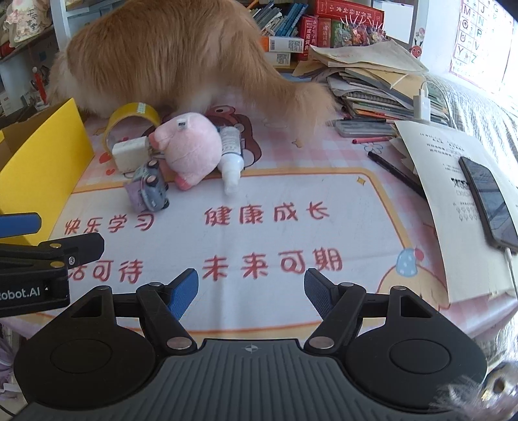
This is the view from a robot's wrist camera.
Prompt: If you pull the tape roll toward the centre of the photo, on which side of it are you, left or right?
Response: right

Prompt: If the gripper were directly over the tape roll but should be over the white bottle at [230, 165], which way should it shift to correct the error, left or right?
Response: right

